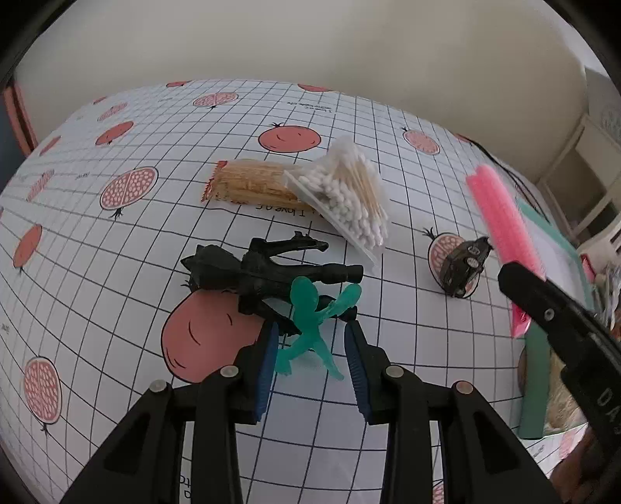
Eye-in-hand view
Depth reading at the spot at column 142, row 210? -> 6.6 in
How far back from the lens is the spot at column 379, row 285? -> 6.5 in
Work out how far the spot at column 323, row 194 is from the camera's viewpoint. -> 5.7 in
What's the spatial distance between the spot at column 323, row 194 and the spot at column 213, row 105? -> 11.0 in
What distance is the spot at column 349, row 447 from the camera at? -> 4.3 in
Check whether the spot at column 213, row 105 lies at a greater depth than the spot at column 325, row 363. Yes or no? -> yes
